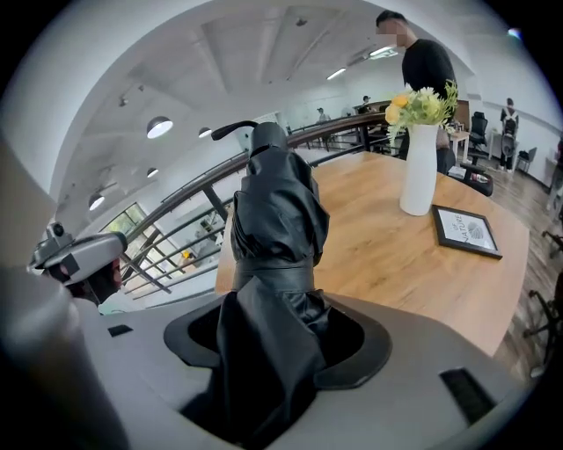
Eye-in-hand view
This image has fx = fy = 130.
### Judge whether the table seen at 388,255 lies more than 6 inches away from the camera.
yep

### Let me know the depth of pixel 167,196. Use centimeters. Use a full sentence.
From where the picture was taken, pixel 167,196 is about 550.6 centimeters away.

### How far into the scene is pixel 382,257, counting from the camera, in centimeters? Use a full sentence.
From the lens, pixel 382,257 is about 24.9 centimeters away.

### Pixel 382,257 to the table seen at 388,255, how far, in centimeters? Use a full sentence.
Measured point to point, pixel 382,257 and the table seen at 388,255 are 1.6 centimeters apart.

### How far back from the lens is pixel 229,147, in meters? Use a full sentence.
The estimated depth of pixel 229,147 from the camera is 5.527 meters.

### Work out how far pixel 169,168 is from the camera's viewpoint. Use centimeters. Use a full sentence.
The camera is separated from pixel 169,168 by 481.8 centimeters.

